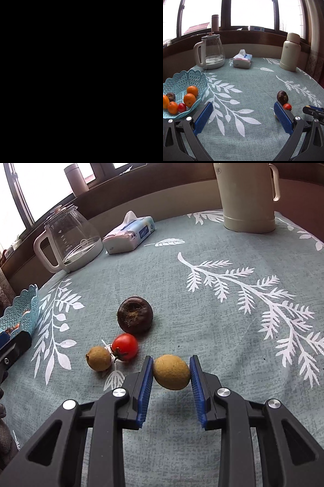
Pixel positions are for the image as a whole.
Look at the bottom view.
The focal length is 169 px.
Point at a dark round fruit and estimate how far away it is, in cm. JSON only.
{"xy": [135, 315], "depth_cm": 18.0}
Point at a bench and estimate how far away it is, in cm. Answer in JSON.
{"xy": [227, 328], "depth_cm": 15.8}
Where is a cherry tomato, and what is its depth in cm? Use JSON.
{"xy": [125, 346], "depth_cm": 15.7}
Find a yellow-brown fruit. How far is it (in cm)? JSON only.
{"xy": [171, 372], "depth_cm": 10.9}
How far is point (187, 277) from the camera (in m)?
0.23
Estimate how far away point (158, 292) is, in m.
0.23
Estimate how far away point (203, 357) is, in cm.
14.5
